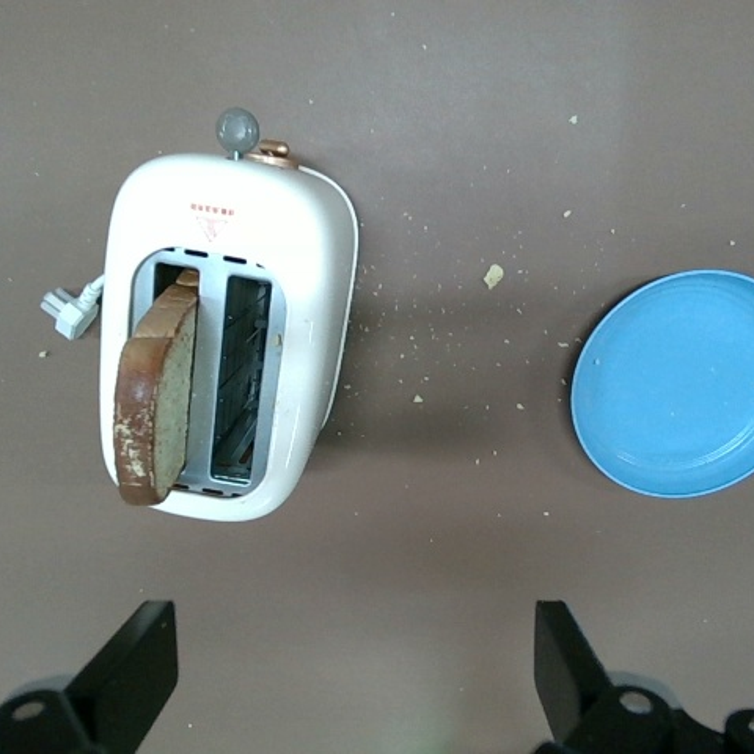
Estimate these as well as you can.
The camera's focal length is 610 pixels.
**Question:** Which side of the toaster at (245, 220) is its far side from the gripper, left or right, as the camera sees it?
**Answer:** left

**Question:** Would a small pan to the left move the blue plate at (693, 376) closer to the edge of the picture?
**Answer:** yes

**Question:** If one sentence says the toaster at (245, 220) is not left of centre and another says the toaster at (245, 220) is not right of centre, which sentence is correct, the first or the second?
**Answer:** the second

